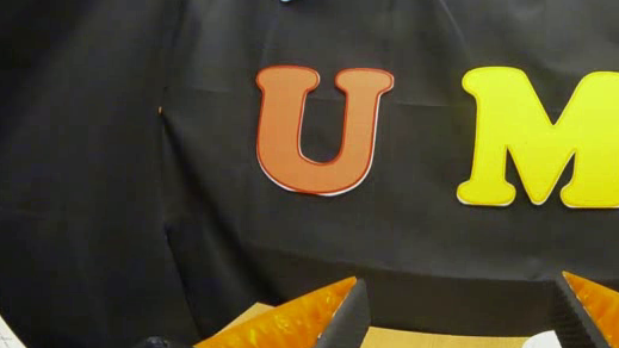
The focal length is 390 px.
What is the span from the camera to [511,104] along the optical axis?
1.874 feet

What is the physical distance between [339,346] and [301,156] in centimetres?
66.0

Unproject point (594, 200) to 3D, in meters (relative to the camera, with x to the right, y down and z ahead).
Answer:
(0.487, 0.071, 0.533)

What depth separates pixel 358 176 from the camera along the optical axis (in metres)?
0.72

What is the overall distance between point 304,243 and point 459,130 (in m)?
0.41

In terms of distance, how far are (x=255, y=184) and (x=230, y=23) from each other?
16.41 inches

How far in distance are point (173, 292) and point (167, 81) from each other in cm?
60.0

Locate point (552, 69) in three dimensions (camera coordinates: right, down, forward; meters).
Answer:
(0.405, -0.201, 0.528)

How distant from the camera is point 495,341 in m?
0.61

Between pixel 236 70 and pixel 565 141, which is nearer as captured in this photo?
pixel 565 141

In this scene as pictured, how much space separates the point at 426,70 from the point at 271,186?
1.352ft

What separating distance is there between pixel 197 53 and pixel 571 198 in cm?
89.1

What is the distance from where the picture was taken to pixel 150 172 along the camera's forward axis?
0.91m

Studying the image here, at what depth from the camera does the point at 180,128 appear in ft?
2.98

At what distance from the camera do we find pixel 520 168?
580mm

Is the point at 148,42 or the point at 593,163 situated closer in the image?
the point at 593,163

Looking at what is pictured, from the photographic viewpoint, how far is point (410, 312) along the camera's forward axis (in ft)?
2.35

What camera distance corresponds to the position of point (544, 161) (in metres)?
0.56

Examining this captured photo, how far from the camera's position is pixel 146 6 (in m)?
0.82

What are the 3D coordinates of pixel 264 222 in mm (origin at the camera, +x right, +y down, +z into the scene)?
(-104, 118, 832)

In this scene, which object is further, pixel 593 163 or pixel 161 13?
pixel 161 13
